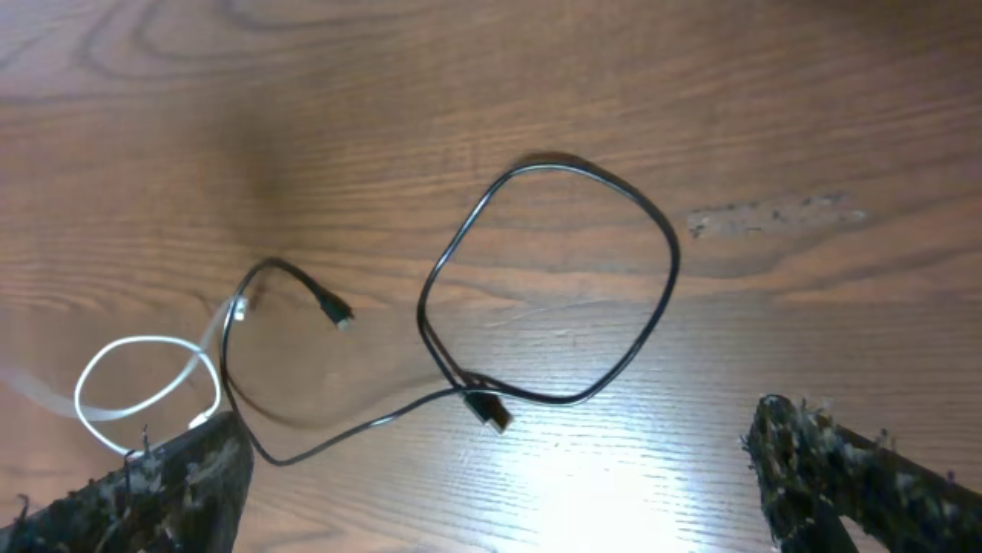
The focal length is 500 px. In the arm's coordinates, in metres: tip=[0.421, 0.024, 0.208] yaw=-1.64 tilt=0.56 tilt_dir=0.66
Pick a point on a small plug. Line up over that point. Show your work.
Small plug: at (485, 404)
Going straight down, the gripper lands at: (629, 327)
Offset right in the picture ≈ -0.093 m
Offset up in the picture ≈ -0.059 m
Picture right, in the arm's axes = (cos(yaw), sin(yaw)) = (cos(-1.64), sin(-1.64)) = (-0.069, -0.998)
Picture up, in the arm's axes = (-sin(yaw), cos(yaw)) = (0.998, -0.069)
Move = offset right × picture right + offset up × picture up = -0.093 × (-0.069, -0.998) + (-0.059) × (0.998, -0.069) = (-0.052, 0.097) m
Target = tip + move = (0.421, 0.024) + (-0.052, 0.097) = (0.369, 0.121) m
Distance to move = √((-0.052)² + 0.097²) = 0.110 m
Lined up before moving (within 0.02 m)? 0.110 ≥ 0.02, so no
